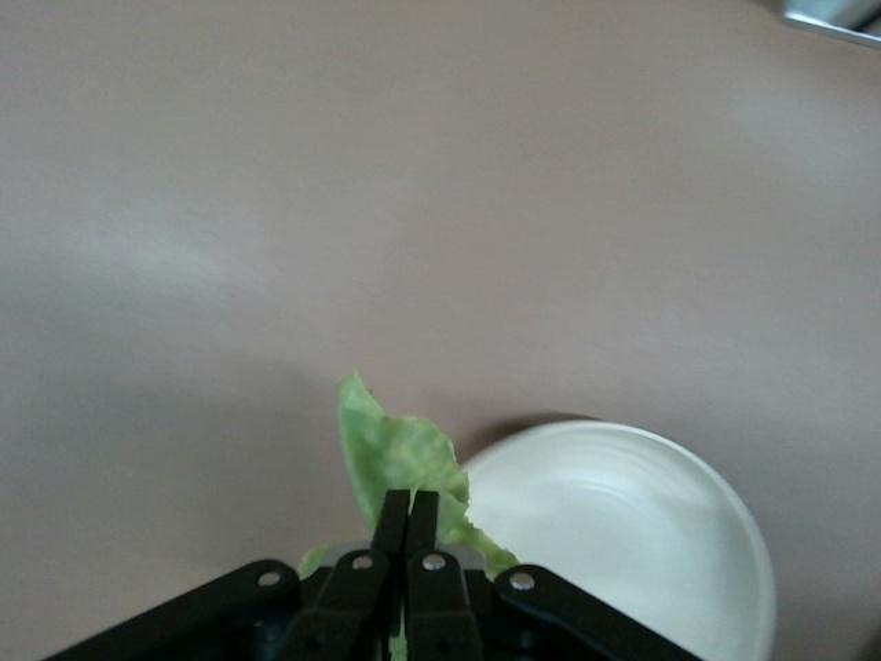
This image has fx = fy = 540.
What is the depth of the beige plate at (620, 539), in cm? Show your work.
Physical size ≈ 17.4 cm
Opposite edges: (494, 447), (777, 598)
Apparent size = sqrt((777 - 494)^2 + (598 - 447)^2) = 321 px
Distance from the camera = focal length * physical size / apparent size = 540 * 17.4 / 321 = 29.3 cm
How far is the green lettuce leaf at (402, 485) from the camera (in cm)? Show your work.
Physical size ≈ 3.5 cm
Opposite edges: (360, 510), (456, 456)
Apparent size = sqrt((456 - 360)^2 + (510 - 456)^2) = 110 px
Distance from the camera = focal length * physical size / apparent size = 540 * 3.5 / 110 = 17.2 cm
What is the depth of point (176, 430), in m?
0.302
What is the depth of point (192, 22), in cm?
30.2
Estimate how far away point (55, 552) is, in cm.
30.1
